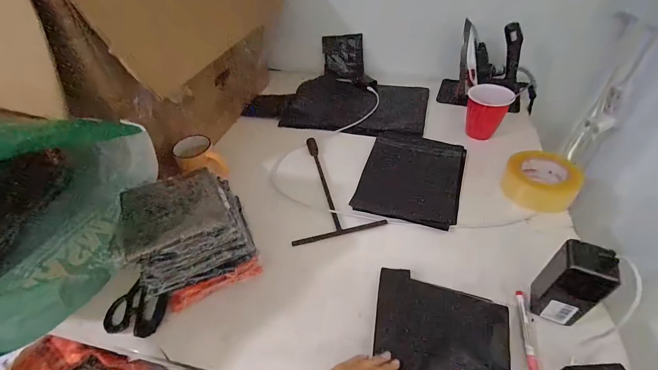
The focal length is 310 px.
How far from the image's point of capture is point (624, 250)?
2.098 feet

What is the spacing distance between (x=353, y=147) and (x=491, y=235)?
35.5 centimetres

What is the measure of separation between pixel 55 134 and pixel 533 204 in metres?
0.854

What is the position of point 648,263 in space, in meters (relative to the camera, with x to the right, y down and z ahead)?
(0.605, 0.149, 0.588)

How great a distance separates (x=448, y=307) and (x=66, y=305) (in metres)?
0.489

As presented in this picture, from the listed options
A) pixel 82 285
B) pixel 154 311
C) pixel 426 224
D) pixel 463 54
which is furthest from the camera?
pixel 463 54

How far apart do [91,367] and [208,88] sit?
2.310 ft

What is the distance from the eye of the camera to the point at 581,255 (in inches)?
15.23

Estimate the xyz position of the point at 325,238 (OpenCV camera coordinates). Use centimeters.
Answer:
(-0.7, 10.0, 57.4)

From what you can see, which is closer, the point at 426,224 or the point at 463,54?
the point at 426,224

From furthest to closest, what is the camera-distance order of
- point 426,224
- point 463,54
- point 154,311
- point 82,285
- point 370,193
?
1. point 463,54
2. point 370,193
3. point 426,224
4. point 154,311
5. point 82,285

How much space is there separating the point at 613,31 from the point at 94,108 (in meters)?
1.180

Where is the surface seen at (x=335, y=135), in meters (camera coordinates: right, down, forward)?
(0.016, -0.127, 0.801)

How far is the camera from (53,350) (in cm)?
72.5

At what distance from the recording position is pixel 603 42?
32.00 inches

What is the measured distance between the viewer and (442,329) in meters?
0.403

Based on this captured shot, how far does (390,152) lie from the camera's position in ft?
2.360

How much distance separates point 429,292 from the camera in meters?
0.445

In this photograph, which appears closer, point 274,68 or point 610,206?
point 610,206

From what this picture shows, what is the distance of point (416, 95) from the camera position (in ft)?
2.991

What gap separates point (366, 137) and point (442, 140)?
181mm

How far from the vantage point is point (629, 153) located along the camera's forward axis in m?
0.658

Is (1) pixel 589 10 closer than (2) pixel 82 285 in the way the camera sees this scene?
No
